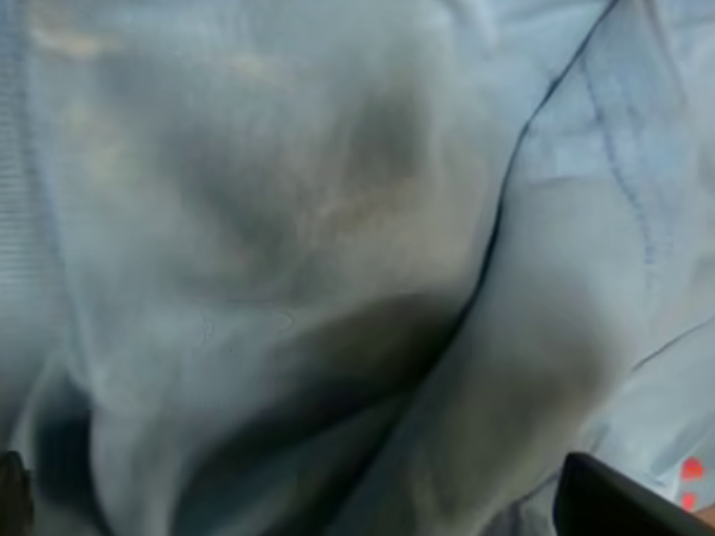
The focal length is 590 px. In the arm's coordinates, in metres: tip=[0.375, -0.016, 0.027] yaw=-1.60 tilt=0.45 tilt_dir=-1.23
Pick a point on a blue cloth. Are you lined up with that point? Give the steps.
Blue cloth: at (391, 245)
Where the gripper would land: (243, 408)
Offset right in the picture ≈ 0.031 m
Offset up in the picture ≈ 0.031 m
Picture right, in the arm's axes = (cos(yaw), sin(yaw)) = (cos(-1.60), sin(-1.60)) = (-0.029, -1.000)
Picture up, in the arm's axes = (-sin(yaw), cos(yaw)) = (1.000, -0.029)
Move = offset right * picture right + offset up * picture up = 0.031 * (-0.029, -1.000) + 0.031 * (1.000, -0.029) = (0.030, -0.032) m
New position = tip + move = (0.375, -0.016) + (0.030, -0.032) = (0.405, -0.048) m
Length of the move = sqrt(0.030^2 + (-0.032)^2) = 0.044 m
Lined up (within 0.02 m)? 0.044 >= 0.02, so no
